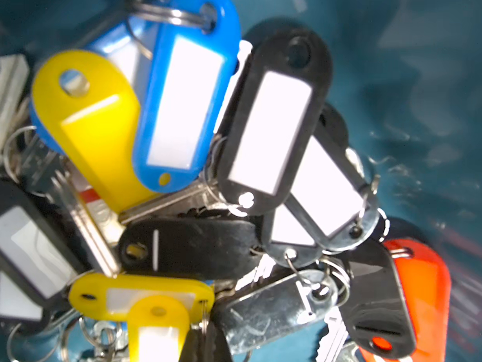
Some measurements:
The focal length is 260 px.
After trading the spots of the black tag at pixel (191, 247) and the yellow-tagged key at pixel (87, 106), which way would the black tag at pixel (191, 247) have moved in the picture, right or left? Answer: left
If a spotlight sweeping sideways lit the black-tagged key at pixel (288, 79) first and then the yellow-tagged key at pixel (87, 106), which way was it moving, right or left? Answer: left
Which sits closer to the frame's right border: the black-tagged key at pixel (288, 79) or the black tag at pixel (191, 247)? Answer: the black-tagged key
